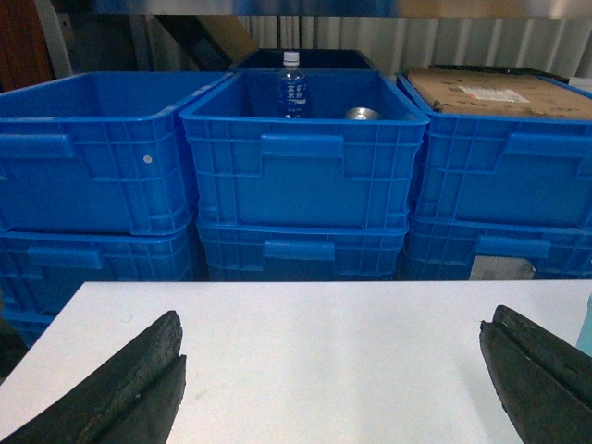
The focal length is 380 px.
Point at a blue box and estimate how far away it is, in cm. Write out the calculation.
Position in the image: (326, 170)
Endpoints: (192, 150), (416, 150)
Apparent size = 416 - 192 = 224 px
Real size ≈ 28.6 cm
Distance = focal length × real size / apparent size = 380 × 28.6 / 224 = 48.5 cm
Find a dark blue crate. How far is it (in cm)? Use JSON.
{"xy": [492, 170], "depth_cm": 51.3}
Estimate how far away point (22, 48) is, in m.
0.775
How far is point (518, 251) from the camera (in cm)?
55.7
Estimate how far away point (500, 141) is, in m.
0.492
